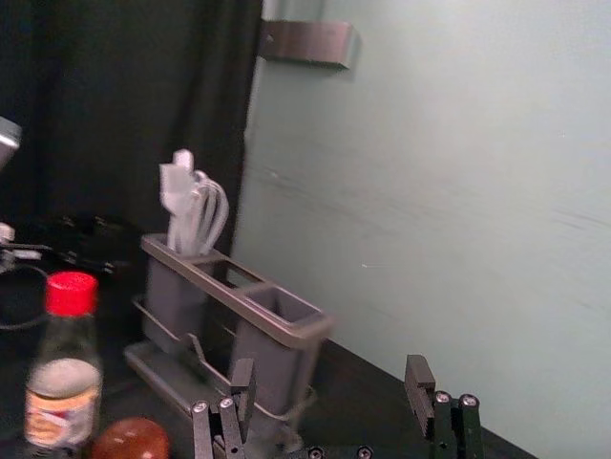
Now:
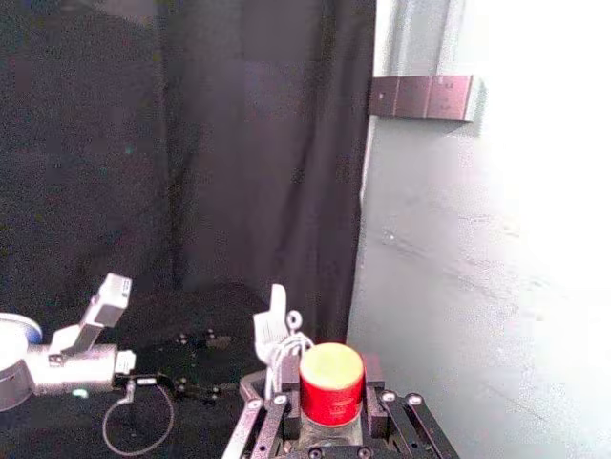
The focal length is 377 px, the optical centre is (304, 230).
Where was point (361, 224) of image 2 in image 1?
[245, 164]
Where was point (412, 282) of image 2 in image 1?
[292, 216]
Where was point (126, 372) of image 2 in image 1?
[4, 242]
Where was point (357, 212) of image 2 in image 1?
[242, 151]
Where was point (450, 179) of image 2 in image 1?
[328, 119]
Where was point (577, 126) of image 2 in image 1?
[426, 75]
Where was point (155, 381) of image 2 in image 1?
[37, 254]
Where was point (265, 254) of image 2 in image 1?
[146, 187]
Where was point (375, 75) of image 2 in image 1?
[265, 16]
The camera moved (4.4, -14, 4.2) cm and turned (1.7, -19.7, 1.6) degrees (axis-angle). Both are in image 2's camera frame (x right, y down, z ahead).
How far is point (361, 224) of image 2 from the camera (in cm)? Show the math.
In image 1: (245, 164)
Lens distortion: small
With the camera's turn undone = (245, 164) rotated by (-1.7, 19.7, -1.6) degrees = (374, 175)
Parallax in y = 175 - 224 = -49 px
Pixels from centre = 175 - 230 = -55 px
Depth = (focal length * move down - pixels from centre * move ahead) / parallax = (377 * (-14) - (-55) * 4.2) / (-49) = (-5278 - (-231)) / (-49) = -5047 / (-49) = 103.0 cm
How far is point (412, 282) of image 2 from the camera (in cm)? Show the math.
In image 1: (292, 216)
Lens distortion: small
With the camera's turn undone = (292, 216) rotated by (-1.7, 19.7, -1.6) degrees = (425, 225)
Parallax in y = 225 - 282 = -57 px
Pixels from centre = 225 - 230 = -5 px
Depth = (focal length * move down - pixels from centre * move ahead) / parallax = (377 * (-14) - (-5) * 4.2) / (-57) = (-5278 - (-21)) / (-57) = -5257 / (-57) = 92.2 cm
